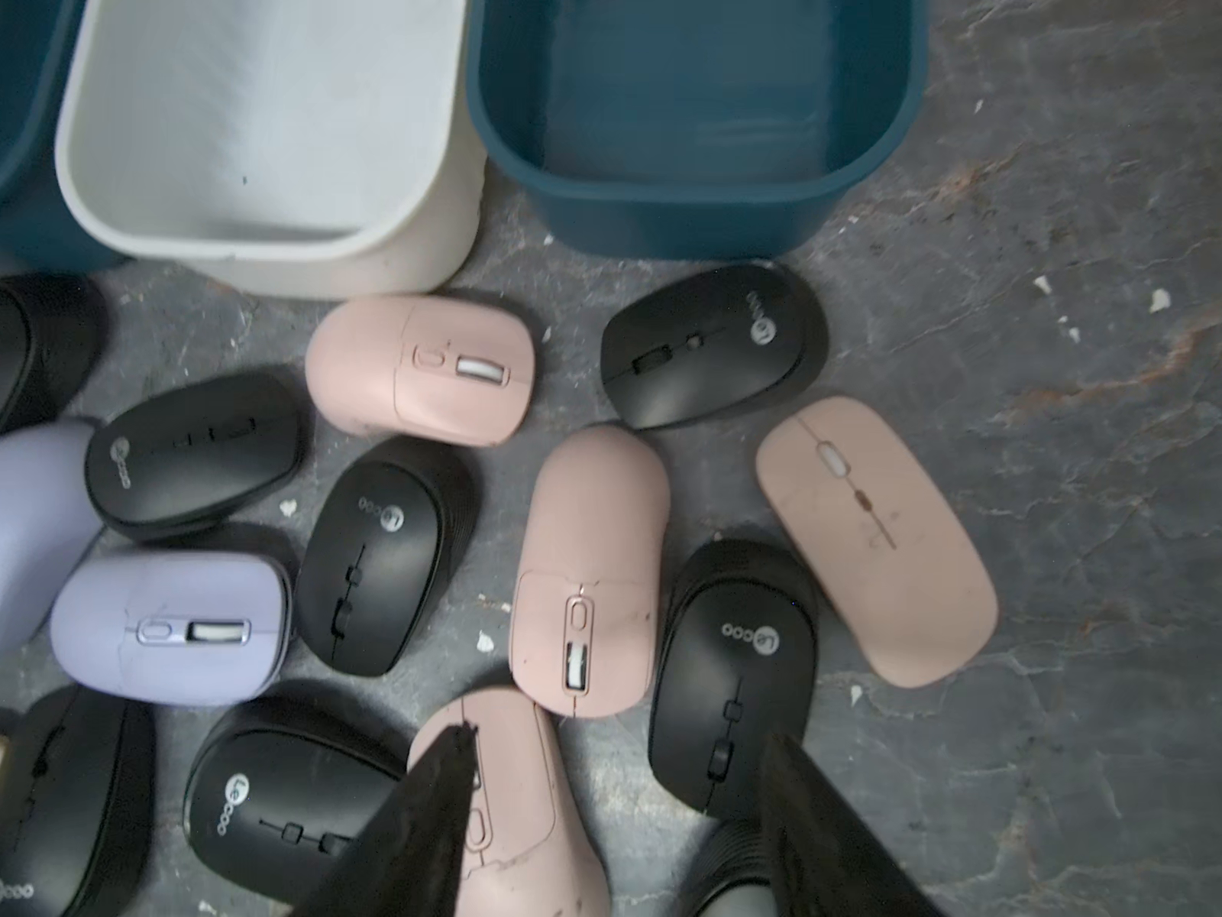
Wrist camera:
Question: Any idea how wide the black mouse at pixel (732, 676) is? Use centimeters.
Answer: Approximately 5.9 centimeters.

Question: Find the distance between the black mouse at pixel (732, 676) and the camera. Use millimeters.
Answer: Maybe 189 millimeters.

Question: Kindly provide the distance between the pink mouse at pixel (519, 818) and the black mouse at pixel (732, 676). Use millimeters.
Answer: Roughly 91 millimeters in a straight line.

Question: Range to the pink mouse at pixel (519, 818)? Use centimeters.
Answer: That's 18.7 centimeters.

